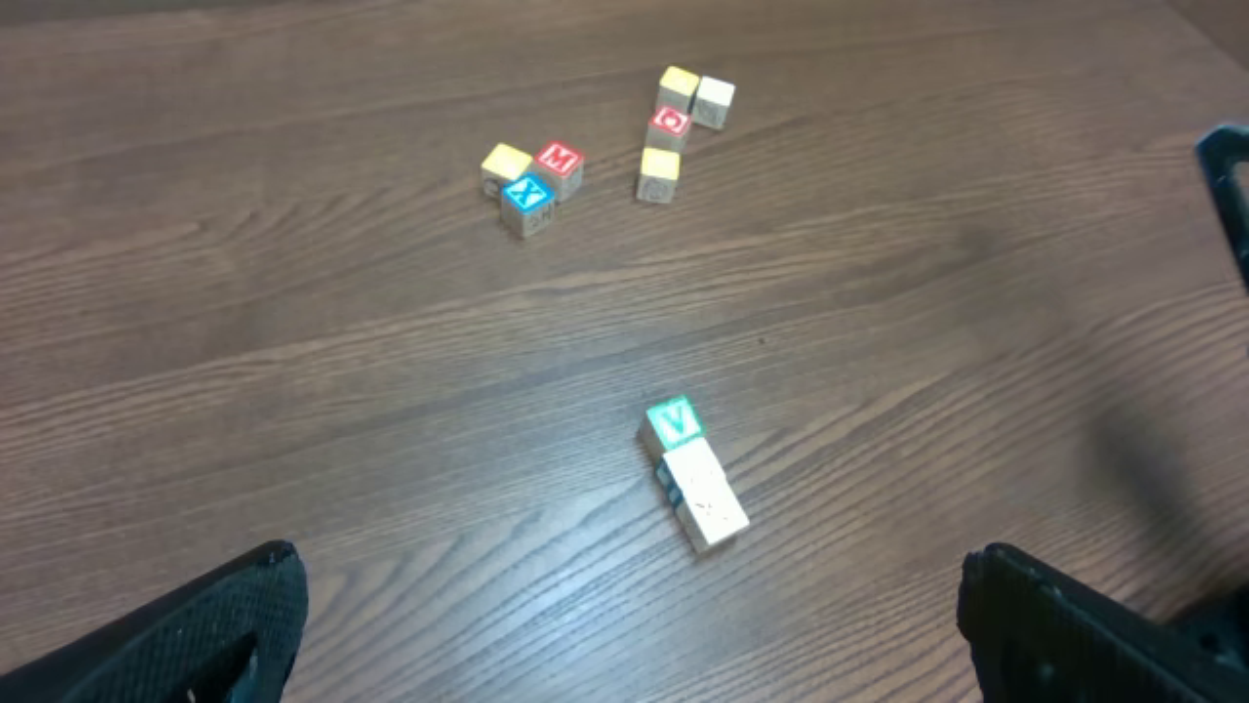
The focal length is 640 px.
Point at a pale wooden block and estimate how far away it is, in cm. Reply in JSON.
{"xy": [504, 165], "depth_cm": 48.5}
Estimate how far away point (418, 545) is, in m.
0.37
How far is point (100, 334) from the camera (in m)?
0.41
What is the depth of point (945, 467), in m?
0.45
